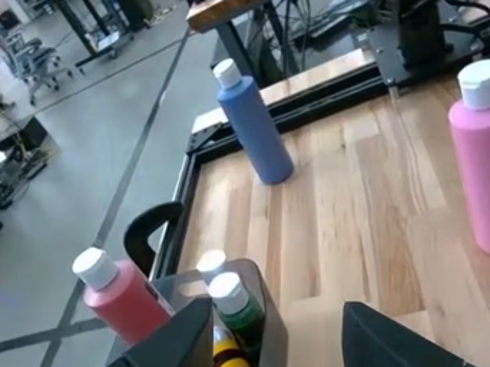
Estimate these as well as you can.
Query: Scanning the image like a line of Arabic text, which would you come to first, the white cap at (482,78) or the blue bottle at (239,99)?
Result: The white cap.
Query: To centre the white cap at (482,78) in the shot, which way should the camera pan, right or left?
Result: Right.
